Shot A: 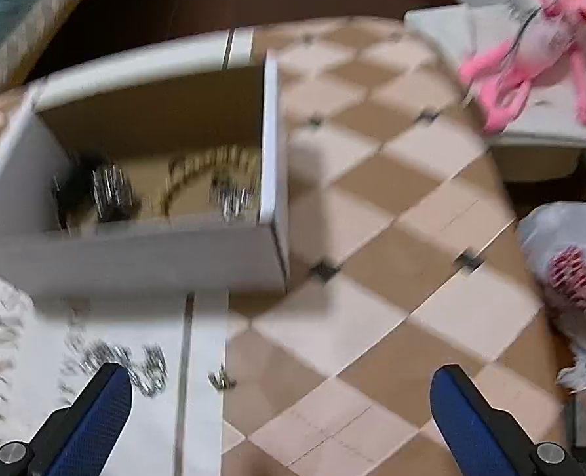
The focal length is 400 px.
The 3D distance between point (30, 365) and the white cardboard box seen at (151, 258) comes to 12 centimetres.
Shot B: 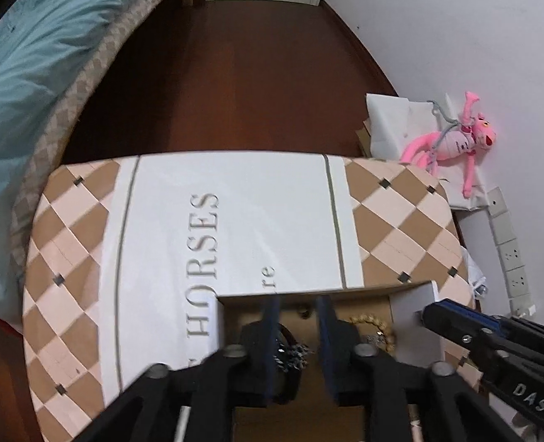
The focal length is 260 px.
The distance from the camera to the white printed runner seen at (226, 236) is 25 centimetres.
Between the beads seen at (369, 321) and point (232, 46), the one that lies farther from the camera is point (232, 46).
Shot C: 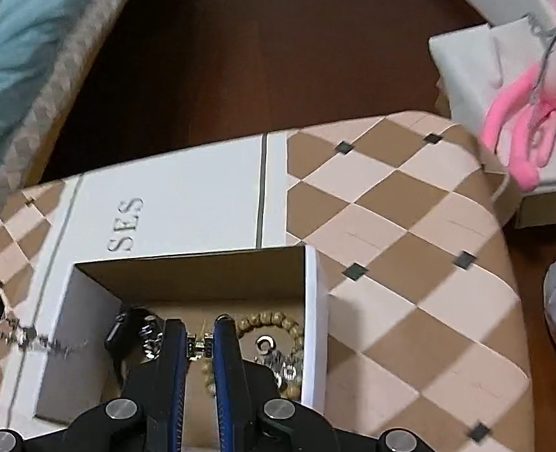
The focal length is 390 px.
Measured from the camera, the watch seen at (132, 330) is 28 centimetres away.
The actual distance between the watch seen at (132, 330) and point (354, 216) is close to 19 centimetres.
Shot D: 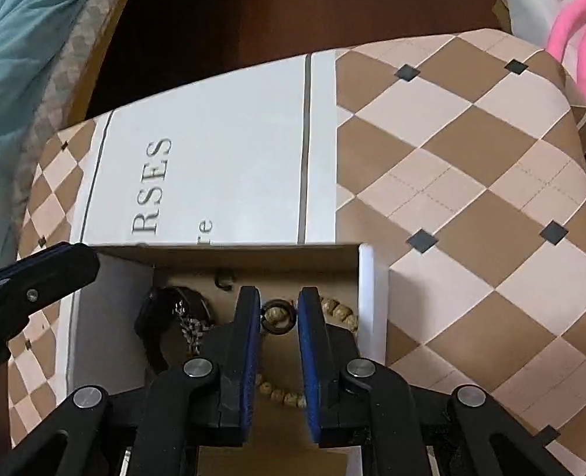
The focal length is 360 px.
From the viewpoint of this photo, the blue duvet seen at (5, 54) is 36 centimetres away.
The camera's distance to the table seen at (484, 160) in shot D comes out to 20 centimetres.
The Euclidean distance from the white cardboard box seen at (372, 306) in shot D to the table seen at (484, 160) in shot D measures 13 centimetres.
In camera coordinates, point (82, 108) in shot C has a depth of 140 centimetres.
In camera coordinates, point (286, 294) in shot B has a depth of 16 centimetres.
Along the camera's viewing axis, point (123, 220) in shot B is 24 centimetres out.
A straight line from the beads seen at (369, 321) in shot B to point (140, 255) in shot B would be 24 centimetres long.
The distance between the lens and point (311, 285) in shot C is 21 centimetres.
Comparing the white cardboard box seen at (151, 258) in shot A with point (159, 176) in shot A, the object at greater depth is point (159, 176) in shot A.
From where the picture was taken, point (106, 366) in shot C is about 28 centimetres away.
